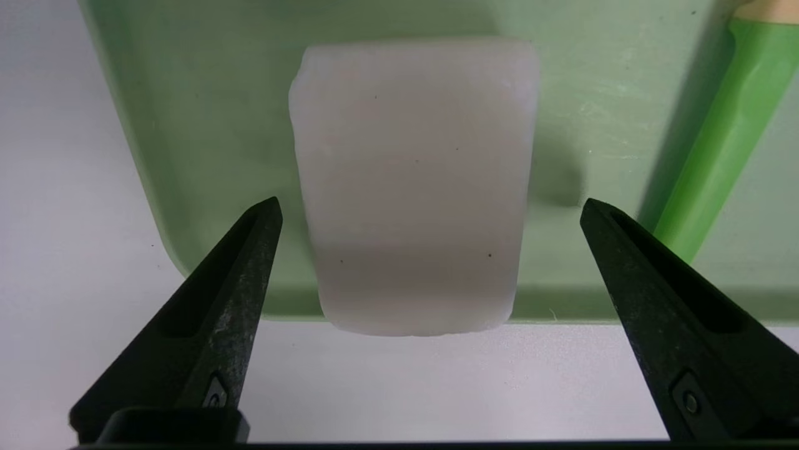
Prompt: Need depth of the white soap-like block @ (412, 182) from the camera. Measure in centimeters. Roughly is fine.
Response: 10 centimeters

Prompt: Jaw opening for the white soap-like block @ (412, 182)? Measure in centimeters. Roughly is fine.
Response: 6 centimeters

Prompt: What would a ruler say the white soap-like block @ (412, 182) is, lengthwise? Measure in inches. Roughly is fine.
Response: 3 inches

